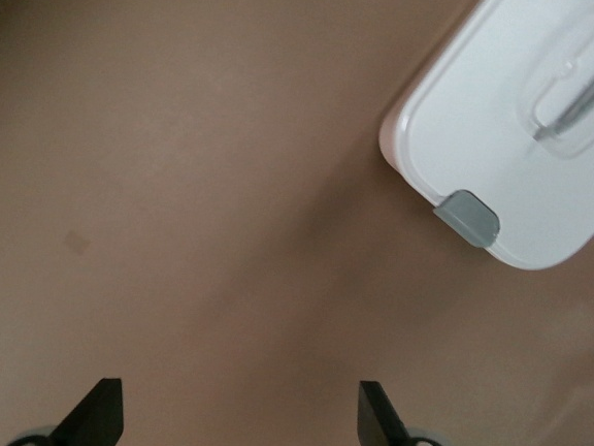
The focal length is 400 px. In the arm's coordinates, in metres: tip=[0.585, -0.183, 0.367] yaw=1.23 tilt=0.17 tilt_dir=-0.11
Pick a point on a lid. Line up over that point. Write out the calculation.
Lid: pixel (489, 133)
Where the gripper would land: (247, 216)
Gap right in the image ≈ 0.223 m
Gap up in the image ≈ 0.098 m
Image right, in the arm's axes = (cos(yaw), sin(yaw)) = (cos(1.23), sin(1.23)) = (0.334, 0.942)
Image up, in the arm's axes = (-sin(yaw), cos(yaw)) = (-0.942, 0.334)
Move = gap right × image right + gap up × image up = 0.223 × (0.334, 0.942) + 0.098 × (-0.942, 0.334) = (-0.018, 0.243) m
Goal = tip + move = (0.585, -0.183) + (-0.018, 0.243) = (0.567, 0.060) m
Length of the move = √((-0.018)² + 0.243²) = 0.244 m
Lined up already (within 0.02 m)? 0.244 ≥ 0.02, so no
